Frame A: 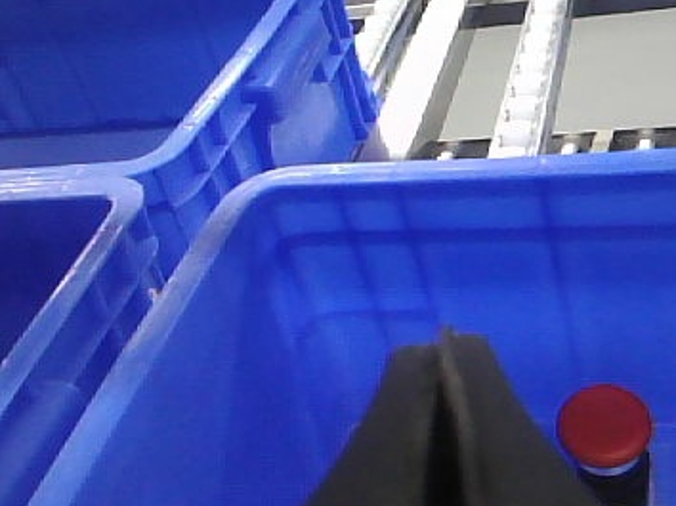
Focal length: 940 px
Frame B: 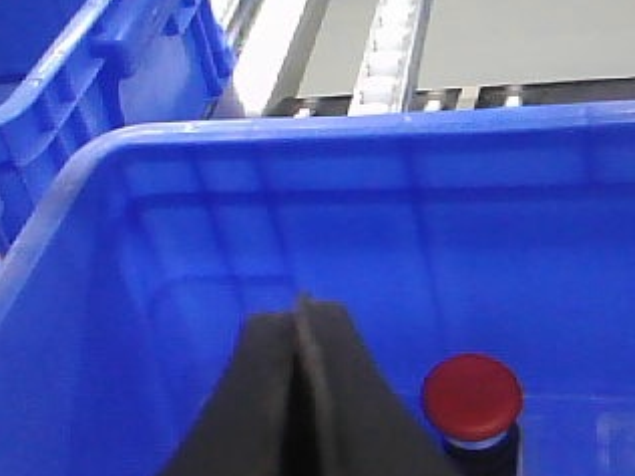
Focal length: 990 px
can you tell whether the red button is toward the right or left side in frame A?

Right

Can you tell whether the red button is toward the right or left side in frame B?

Right

